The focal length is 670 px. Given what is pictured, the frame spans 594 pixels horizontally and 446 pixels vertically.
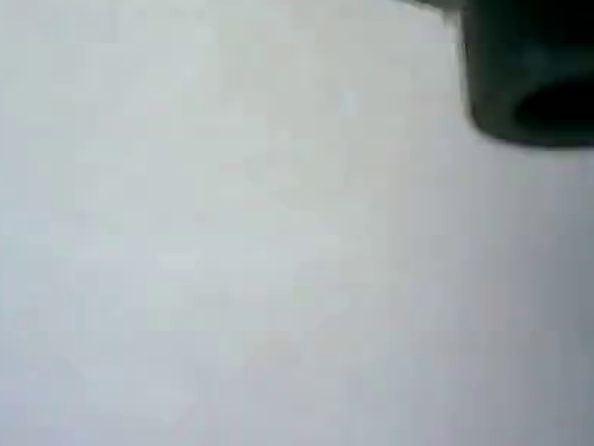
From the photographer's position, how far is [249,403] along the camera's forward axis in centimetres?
19.4

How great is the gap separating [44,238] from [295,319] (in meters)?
0.075

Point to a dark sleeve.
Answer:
(581, 53)

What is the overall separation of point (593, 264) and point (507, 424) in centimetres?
4.9

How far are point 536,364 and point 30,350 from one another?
0.142m

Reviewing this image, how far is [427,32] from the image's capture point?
171 millimetres

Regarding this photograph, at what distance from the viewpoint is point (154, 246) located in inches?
7.42

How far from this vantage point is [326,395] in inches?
7.56

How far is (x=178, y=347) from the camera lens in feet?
0.634

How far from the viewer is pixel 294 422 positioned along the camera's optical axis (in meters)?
0.194

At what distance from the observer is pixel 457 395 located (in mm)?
189

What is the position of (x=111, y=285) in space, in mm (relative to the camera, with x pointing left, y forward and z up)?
(53, 192, -18)

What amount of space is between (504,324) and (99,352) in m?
0.114

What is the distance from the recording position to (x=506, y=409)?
0.188m

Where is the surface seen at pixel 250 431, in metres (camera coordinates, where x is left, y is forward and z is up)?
(0.013, 0.196, -0.059)
